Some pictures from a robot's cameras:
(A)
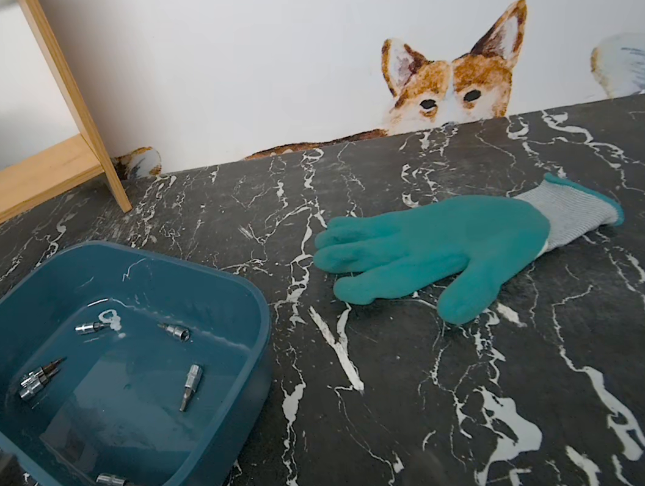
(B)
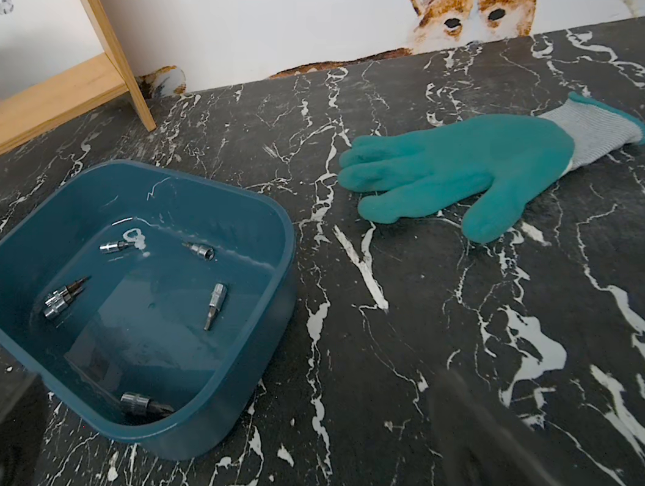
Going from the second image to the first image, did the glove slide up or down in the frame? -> down
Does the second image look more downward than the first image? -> yes
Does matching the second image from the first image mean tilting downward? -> yes
